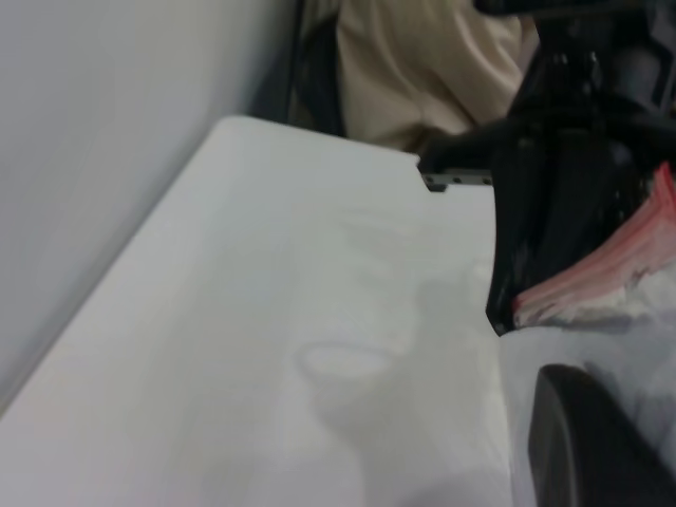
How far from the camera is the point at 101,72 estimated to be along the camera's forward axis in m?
0.439

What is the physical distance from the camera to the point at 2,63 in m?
0.332

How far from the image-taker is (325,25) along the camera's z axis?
33.03 inches

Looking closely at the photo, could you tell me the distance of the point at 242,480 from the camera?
0.394 metres

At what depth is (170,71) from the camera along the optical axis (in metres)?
0.556

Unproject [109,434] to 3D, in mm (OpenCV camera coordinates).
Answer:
(-145, 107, 400)

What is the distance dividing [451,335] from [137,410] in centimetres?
25.0

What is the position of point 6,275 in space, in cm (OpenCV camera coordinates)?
(-20.0, 0.8, 38.6)

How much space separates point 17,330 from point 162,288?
12.1 cm

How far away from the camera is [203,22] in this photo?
0.607m

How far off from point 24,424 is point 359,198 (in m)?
0.388

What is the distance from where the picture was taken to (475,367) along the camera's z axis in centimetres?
50.3

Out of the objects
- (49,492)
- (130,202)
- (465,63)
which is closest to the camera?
(49,492)

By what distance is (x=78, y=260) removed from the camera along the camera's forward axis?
473mm

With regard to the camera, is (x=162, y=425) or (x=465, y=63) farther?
(x=465, y=63)

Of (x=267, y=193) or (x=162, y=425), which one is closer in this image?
(x=162, y=425)

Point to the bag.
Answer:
[602, 342]

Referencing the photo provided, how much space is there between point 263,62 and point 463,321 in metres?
0.502

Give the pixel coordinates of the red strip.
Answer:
(613, 275)
